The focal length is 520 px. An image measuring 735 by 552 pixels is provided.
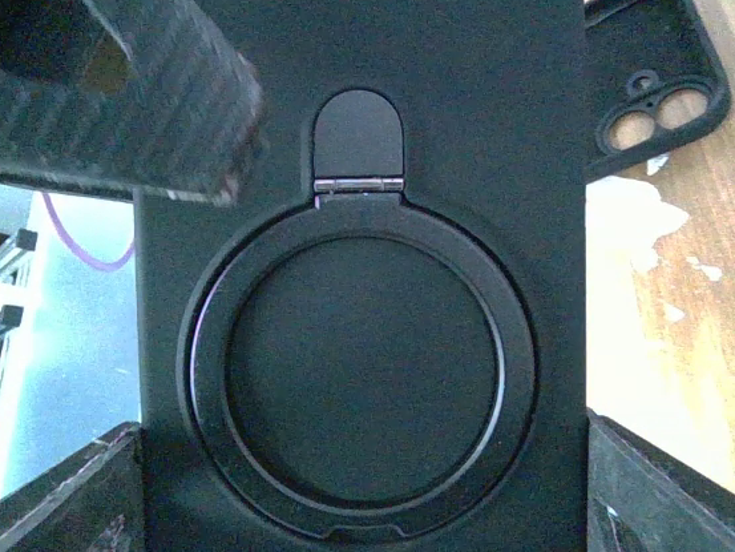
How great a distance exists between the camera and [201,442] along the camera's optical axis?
0.081 metres

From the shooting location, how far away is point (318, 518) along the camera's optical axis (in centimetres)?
7.9

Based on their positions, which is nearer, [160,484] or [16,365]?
[160,484]

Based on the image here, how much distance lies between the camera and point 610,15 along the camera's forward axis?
21.6 centimetres

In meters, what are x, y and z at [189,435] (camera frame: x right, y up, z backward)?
(-0.028, -0.025, -0.081)

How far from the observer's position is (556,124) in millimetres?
82

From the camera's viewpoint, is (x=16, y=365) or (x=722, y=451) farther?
(x=16, y=365)

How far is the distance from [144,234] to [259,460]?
0.040 metres

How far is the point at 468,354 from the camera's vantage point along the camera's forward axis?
81mm

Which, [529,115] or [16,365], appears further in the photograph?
[16,365]

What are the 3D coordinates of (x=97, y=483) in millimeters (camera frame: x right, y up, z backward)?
(-36, -28, -69)

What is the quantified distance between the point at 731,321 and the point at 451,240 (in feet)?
0.456

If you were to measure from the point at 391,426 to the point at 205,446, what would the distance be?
0.095ft

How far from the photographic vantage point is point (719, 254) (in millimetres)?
174

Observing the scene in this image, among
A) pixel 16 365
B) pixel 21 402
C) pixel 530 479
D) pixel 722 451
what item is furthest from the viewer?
pixel 16 365

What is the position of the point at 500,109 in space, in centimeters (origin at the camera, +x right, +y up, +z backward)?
(2.1, 2.6, -8.1)

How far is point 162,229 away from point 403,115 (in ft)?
0.135

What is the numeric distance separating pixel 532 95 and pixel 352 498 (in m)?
0.069

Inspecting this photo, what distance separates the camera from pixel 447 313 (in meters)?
0.081

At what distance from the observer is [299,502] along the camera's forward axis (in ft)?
0.259

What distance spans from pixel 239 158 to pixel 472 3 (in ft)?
0.150

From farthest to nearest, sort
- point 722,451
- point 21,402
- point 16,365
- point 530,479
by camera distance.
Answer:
1. point 16,365
2. point 21,402
3. point 722,451
4. point 530,479

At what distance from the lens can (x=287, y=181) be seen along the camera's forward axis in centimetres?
8.0
